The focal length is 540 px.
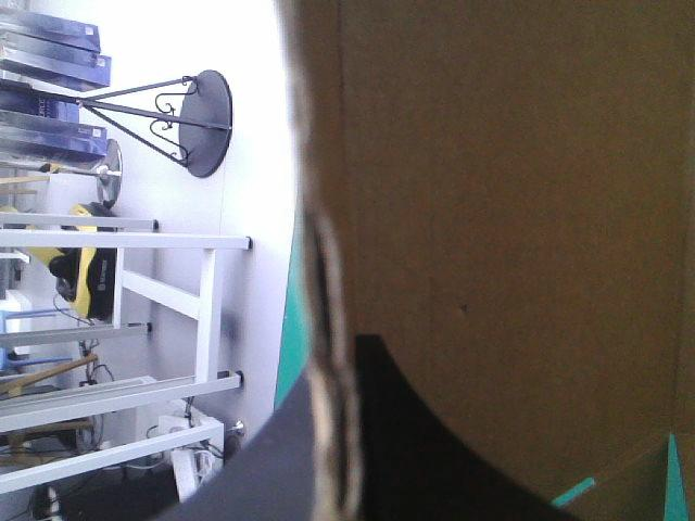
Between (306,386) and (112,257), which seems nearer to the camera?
(306,386)

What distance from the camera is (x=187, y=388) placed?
6.838ft

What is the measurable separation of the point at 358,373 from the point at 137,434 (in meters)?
2.761

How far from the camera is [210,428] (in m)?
2.092

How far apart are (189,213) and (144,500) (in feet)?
4.015

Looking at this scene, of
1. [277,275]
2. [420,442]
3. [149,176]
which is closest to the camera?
[420,442]

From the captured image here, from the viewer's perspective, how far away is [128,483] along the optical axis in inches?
79.62

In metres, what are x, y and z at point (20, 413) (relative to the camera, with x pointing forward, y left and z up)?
(1.751, 1.042, -0.580)

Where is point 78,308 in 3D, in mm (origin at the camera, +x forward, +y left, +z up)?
(3268, 1594, -454)

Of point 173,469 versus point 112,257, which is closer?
point 173,469

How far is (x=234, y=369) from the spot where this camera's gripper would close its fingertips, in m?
2.198

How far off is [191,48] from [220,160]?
2.084 ft

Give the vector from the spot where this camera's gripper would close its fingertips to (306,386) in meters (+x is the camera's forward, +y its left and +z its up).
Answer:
(-0.027, 0.008, 0.005)

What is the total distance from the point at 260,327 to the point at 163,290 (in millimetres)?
691

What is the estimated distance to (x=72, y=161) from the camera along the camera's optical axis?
2.174 m

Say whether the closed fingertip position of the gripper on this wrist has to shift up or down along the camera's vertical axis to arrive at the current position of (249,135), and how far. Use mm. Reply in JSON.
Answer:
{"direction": "up", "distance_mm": 435}

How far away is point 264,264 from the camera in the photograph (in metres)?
2.079

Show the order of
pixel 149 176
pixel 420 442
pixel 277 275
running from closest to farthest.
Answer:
pixel 420 442 → pixel 277 275 → pixel 149 176

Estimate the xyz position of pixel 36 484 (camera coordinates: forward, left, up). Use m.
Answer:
(1.772, 1.002, -0.822)

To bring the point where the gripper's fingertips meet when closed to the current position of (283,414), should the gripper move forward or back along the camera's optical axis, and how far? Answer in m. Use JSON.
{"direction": "back", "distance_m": 0.035}

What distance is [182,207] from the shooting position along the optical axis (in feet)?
8.591

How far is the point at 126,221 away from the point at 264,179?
1.187 meters

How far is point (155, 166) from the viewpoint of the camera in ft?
9.435

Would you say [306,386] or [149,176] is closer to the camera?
[306,386]

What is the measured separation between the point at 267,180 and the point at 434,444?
2.045 meters

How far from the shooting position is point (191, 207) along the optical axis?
2550mm

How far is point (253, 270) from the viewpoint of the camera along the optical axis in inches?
84.05
